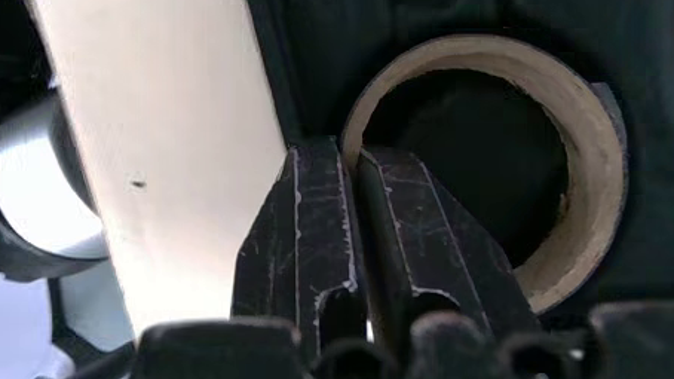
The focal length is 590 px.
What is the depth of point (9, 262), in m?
0.278
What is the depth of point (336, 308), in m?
0.065
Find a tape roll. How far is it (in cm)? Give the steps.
Position in the image: (37, 185)
Opposite edges: (15, 113), (63, 255)
Size in the image = √((63 − 15)² + (255 − 113)²) = 150 px
Actual size ≈ 7.0 cm
Depth = focal length × actual size ÷ size in the image = 590 × 7.0 ÷ 150 = 27.5 cm
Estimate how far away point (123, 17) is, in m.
0.130
